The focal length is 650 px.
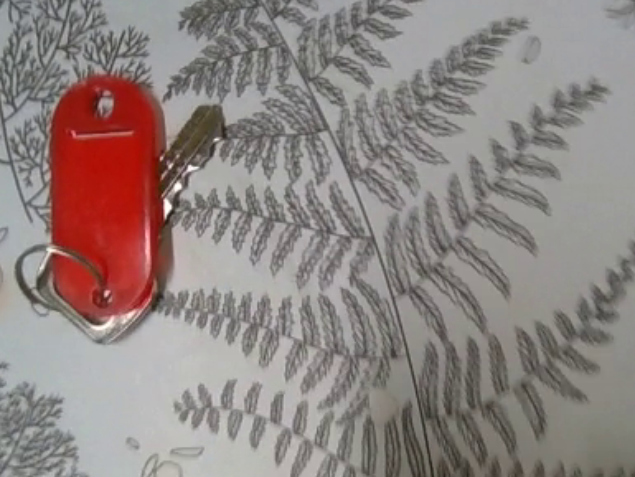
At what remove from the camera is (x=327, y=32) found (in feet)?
0.429

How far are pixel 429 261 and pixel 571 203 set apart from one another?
0.029m

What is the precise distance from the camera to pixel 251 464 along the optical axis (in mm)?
130

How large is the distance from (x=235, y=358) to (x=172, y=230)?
0.096 ft

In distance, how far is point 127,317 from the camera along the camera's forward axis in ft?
0.445

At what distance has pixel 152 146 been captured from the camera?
0.443 feet

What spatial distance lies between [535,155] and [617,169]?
0.016 metres

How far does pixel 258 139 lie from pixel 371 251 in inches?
1.27

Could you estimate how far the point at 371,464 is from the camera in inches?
4.91

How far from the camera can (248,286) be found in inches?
5.18

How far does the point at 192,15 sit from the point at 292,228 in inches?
1.89

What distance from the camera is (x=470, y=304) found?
12.2 centimetres

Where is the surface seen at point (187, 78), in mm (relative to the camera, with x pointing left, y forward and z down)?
(26, 136, -32)

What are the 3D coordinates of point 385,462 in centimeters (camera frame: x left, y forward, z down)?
(-1.3, 12.4, 4.4)

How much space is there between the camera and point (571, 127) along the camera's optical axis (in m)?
0.120

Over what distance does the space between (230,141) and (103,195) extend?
2.8cm

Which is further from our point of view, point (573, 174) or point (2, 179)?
point (2, 179)

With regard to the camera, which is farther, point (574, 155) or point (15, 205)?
point (15, 205)

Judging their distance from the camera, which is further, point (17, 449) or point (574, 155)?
point (17, 449)

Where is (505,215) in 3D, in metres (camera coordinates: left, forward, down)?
(-0.036, 0.122, -0.004)

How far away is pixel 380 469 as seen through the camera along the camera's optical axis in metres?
0.124
